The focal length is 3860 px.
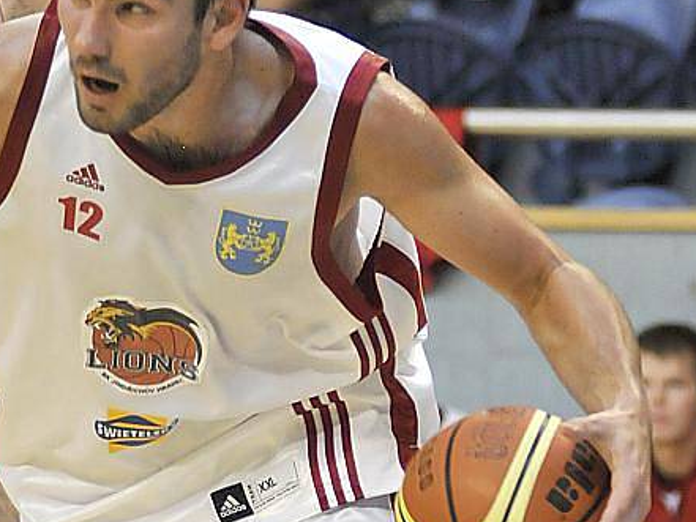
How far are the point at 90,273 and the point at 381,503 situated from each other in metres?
0.66

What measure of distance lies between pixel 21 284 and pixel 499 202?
39.0 inches

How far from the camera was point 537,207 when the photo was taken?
1417cm

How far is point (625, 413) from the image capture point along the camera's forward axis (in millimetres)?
5145

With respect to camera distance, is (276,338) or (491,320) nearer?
(276,338)

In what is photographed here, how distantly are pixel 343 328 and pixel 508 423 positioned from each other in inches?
33.7

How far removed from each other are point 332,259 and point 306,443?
477 millimetres

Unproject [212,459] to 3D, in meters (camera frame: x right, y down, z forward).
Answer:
(-0.23, 0.33, 6.44)

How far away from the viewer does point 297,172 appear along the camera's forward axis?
19.5ft

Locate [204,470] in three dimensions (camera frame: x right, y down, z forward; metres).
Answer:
(-0.24, 0.35, 6.45)

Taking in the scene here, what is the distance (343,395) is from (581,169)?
793 centimetres

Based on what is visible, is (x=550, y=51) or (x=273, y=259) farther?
(x=550, y=51)

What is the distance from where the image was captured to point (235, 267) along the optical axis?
6.07 metres

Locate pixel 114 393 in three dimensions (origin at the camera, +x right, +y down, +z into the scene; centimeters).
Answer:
(-38, 22, 634)

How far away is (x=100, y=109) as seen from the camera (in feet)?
18.8

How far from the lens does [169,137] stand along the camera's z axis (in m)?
6.00

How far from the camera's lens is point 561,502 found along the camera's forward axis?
5.23 m

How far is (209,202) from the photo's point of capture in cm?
601

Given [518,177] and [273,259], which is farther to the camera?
[518,177]

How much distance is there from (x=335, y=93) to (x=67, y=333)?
2.31 ft

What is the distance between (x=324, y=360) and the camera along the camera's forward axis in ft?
20.8
